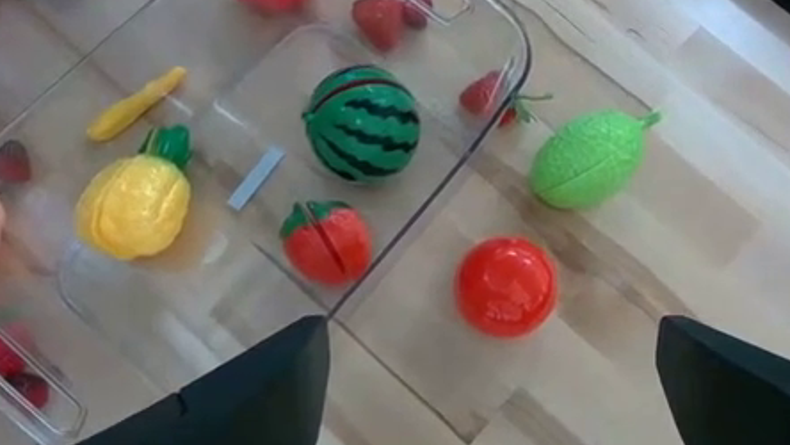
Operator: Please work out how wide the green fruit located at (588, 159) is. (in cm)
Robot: Somewhere near 4.6 centimetres.
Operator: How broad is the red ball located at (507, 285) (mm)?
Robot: 54 millimetres
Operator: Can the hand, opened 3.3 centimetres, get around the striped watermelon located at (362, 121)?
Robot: nope
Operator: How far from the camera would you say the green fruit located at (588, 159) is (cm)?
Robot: Close to 31.2 centimetres.
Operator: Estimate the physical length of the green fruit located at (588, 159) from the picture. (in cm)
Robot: 6.8 centimetres.
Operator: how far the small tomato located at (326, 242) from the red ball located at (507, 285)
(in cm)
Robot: About 9.5 centimetres.
